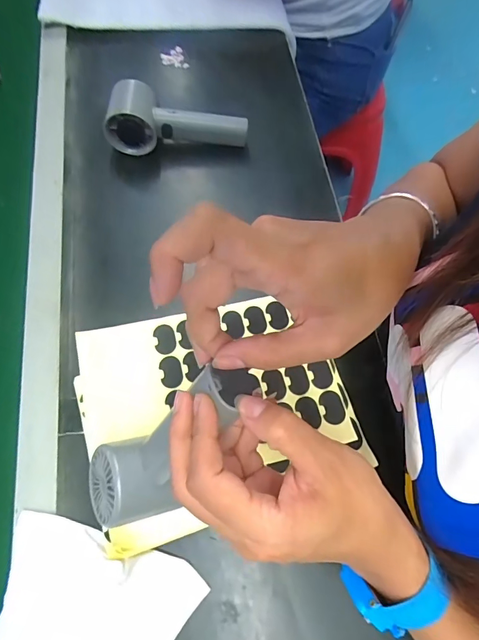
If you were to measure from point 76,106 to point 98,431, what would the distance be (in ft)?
1.295

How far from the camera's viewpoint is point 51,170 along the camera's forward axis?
442 mm

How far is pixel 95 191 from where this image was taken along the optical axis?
43.7cm

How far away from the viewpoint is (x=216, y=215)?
14.9cm

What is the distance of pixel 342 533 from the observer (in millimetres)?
180

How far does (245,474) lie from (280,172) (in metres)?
0.363

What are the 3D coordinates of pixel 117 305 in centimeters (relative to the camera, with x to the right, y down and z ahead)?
(-12.0, -1.4, 38.2)

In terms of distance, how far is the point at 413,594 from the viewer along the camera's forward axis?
0.657ft

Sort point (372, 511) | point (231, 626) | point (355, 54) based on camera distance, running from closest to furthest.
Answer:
point (372, 511), point (231, 626), point (355, 54)

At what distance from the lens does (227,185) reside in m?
0.457

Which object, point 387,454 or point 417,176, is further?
point 387,454

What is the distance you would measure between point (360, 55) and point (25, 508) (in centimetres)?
81.4

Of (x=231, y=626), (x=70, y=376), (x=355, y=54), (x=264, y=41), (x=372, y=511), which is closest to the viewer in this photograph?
(x=372, y=511)

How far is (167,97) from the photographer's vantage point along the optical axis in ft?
1.782

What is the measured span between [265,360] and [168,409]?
0.592ft

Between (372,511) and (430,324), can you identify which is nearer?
(372,511)

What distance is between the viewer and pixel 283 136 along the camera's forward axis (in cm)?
48.0

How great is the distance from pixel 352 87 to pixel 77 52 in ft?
1.586

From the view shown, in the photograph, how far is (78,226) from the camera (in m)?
0.417

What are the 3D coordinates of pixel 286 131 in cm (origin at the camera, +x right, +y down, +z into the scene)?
(5.8, -23.4, 48.3)

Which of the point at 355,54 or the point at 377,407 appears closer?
the point at 377,407

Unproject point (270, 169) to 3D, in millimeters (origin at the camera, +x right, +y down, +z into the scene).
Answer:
(38, -180, 465)

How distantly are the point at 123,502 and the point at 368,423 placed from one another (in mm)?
272
